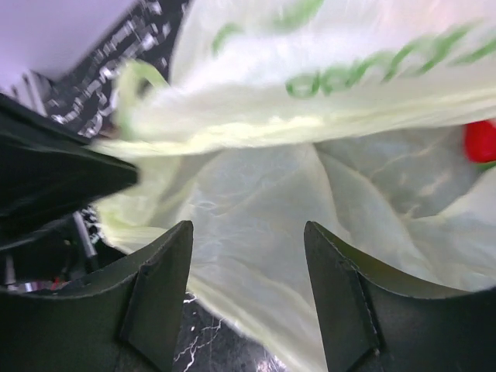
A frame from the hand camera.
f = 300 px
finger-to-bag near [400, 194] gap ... 162 mm
